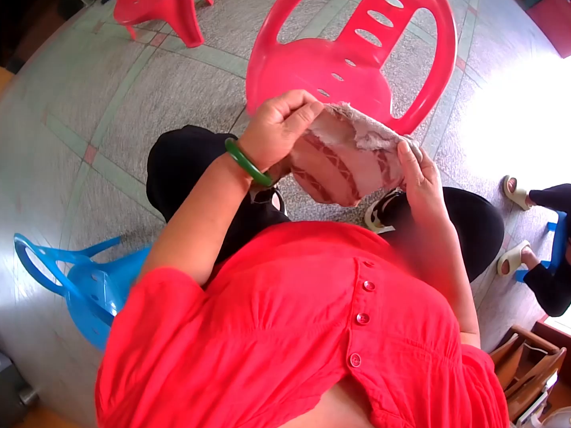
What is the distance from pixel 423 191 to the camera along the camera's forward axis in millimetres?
286

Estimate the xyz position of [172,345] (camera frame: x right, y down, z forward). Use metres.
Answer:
(-0.091, 0.103, 0.159)

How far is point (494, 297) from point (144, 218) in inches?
61.67

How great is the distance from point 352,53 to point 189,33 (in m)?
0.62

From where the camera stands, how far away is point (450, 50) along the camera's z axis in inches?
12.83

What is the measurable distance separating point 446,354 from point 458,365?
0.02m

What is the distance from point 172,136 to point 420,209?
42.0 centimetres

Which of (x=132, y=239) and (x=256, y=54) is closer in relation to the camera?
(x=256, y=54)

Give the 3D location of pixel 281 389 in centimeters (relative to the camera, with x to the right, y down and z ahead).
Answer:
(-0.5, 12.5, 14.3)

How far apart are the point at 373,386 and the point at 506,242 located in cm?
117.8

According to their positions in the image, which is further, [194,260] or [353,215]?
[353,215]

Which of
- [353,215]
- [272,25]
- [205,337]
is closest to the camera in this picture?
[205,337]

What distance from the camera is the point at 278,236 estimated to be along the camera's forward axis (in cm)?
34.1

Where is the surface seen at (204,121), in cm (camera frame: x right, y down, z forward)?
(-28.6, -32.2, 78.3)

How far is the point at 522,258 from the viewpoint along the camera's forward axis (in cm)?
70.2

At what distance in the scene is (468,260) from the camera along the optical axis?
1.308 ft

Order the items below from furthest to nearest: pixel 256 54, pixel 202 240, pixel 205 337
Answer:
pixel 256 54 > pixel 202 240 > pixel 205 337

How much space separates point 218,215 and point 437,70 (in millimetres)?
502

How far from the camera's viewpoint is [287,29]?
29.93 inches

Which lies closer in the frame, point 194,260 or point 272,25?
point 194,260

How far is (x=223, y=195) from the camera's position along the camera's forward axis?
284 mm

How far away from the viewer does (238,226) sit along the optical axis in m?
0.44

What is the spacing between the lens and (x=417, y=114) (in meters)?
0.46
